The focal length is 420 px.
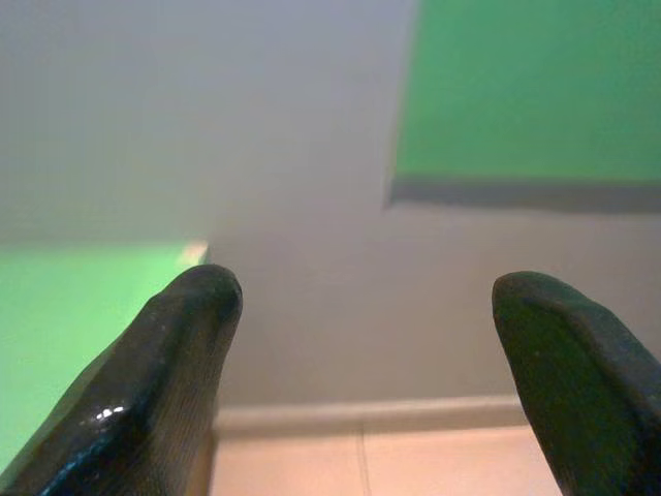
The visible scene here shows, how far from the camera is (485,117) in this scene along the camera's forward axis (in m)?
0.47

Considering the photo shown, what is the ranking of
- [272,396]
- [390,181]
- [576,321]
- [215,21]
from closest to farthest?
1. [576,321]
2. [215,21]
3. [390,181]
4. [272,396]

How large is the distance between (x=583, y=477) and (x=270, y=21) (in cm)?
41.4

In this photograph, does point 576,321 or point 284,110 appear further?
point 284,110

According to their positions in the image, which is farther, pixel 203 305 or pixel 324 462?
pixel 324 462

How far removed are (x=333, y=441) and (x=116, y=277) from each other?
0.58 metres

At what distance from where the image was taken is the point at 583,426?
0.07 metres

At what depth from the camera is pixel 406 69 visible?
42.2cm

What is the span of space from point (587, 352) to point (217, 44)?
0.41 m

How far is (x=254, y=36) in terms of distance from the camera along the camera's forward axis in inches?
15.38

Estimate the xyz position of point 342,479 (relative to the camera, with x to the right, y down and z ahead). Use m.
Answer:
(0.015, 0.456, 0.828)

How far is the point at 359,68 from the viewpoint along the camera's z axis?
41.9cm

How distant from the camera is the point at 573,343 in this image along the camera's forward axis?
0.228 ft

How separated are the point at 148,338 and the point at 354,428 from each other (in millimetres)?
866

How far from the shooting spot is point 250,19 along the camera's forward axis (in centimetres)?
38.1

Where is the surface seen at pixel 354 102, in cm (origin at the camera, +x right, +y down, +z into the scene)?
(2.1, -15.4, 44.1)

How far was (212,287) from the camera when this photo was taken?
84mm

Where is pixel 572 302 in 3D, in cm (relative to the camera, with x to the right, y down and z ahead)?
(4.4, 1.0, 7.7)

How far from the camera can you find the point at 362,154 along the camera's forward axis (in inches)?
18.89

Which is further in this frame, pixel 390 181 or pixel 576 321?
pixel 390 181

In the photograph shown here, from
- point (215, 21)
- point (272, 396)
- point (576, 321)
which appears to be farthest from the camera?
point (272, 396)

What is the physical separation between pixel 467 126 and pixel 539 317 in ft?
1.42

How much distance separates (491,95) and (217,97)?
0.948ft
